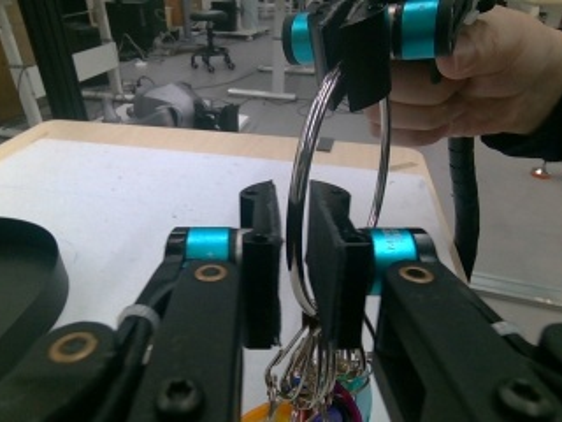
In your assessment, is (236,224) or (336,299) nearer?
(336,299)

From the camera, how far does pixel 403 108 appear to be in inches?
7.85

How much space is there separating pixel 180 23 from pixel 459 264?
4.644 metres

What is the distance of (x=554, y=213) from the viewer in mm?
1535

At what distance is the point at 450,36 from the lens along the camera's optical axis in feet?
0.342

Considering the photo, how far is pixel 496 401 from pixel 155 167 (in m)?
0.435

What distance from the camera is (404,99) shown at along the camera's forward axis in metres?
0.193

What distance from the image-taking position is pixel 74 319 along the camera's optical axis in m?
0.252

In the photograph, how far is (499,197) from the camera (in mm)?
1628

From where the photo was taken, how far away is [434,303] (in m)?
0.065

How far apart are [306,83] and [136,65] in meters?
1.479

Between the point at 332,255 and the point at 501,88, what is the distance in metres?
0.179

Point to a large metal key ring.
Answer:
(306, 150)

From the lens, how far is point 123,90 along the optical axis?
2556 millimetres

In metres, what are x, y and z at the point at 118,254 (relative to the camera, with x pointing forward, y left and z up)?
(0.309, 0.135, -0.036)

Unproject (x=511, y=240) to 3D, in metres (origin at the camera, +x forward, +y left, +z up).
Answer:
(1.390, -0.813, -0.102)

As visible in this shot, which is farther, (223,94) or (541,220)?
(223,94)

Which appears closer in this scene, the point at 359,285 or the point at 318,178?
the point at 359,285
